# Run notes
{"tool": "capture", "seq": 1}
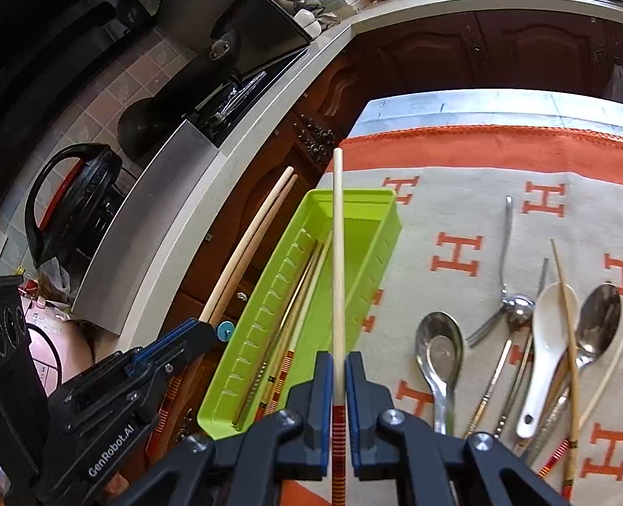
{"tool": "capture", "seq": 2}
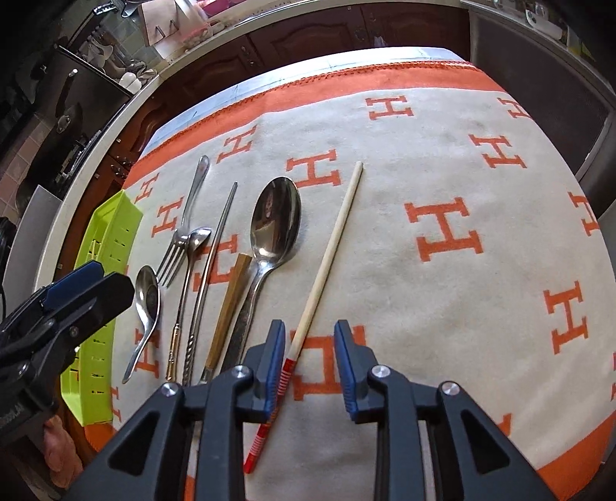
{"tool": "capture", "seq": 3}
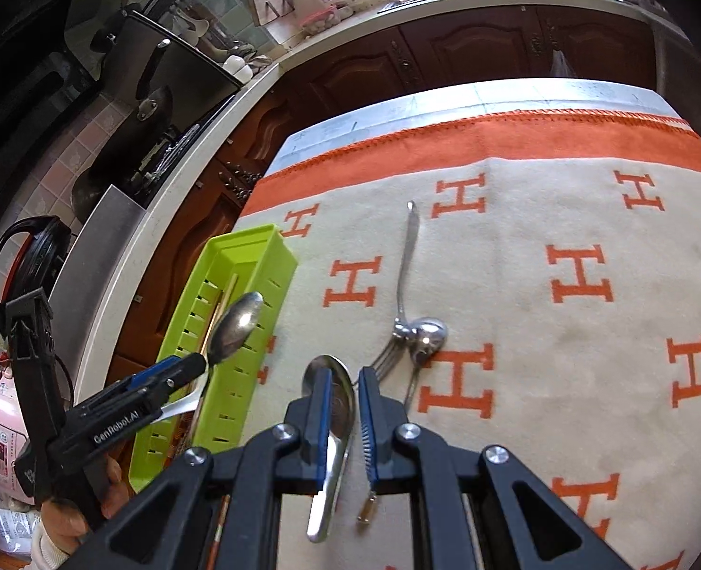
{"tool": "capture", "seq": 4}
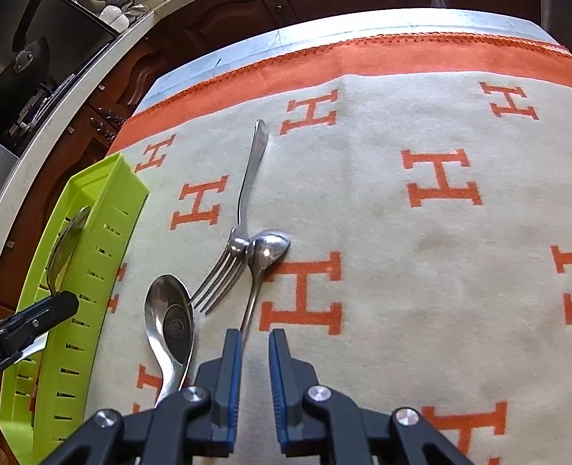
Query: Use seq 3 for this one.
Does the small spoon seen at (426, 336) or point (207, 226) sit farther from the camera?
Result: point (207, 226)
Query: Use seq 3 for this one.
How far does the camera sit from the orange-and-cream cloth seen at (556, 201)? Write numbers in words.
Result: eighteen centimetres
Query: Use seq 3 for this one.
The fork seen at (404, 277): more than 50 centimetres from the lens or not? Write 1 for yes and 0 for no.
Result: 0
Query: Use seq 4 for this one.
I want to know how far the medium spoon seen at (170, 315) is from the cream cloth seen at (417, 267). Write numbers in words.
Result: fifteen centimetres
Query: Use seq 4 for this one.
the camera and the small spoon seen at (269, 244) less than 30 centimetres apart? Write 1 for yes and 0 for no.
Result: 1
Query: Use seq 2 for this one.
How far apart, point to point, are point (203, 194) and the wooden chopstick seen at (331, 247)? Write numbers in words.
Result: sixteen centimetres
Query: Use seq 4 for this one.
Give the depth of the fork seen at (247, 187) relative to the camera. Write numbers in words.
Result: twenty centimetres
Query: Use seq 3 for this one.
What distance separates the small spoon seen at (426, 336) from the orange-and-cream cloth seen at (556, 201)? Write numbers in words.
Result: fifteen centimetres
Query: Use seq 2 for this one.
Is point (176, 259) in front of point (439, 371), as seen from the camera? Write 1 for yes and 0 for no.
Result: 0
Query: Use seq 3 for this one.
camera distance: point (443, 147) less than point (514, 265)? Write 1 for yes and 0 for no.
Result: 0
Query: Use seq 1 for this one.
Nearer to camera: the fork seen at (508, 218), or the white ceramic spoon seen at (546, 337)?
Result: the white ceramic spoon
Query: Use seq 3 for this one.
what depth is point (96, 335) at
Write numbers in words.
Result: twenty-eight centimetres
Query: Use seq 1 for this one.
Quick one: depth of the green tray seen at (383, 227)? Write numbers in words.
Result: twenty-six centimetres
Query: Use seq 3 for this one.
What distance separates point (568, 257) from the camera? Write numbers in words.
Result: sixteen centimetres
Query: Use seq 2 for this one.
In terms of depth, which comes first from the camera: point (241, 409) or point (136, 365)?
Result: point (241, 409)
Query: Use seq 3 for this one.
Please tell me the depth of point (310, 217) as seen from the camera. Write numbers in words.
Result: thirty-one centimetres
